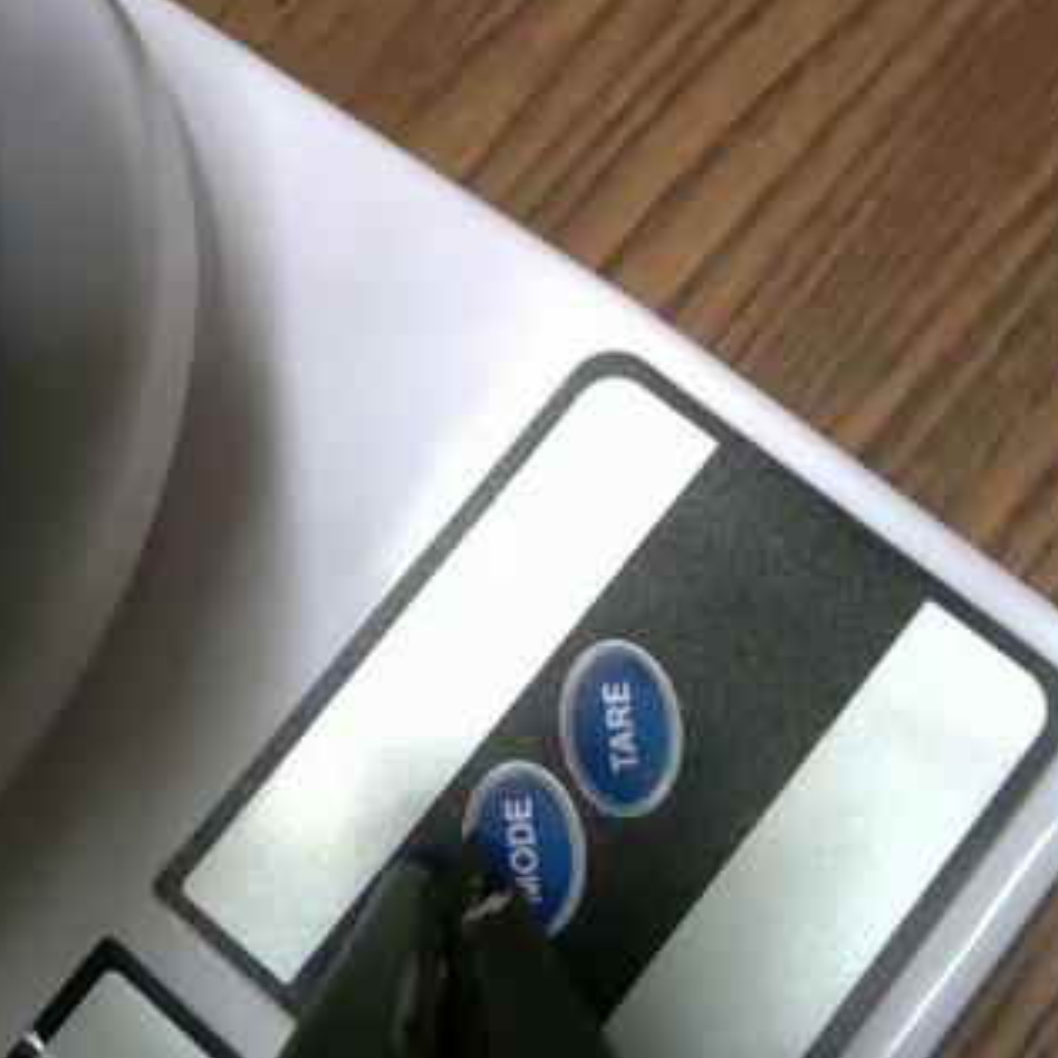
How wide is the TARE button at x=621, y=731, for grasping purposes? 1.1 cm
What's the distance to the TARE button at x=621, y=731 from the camera position? 10.0 cm
What would a ruler say the TARE button at x=621, y=731 is, lengthwise? 1.6 cm
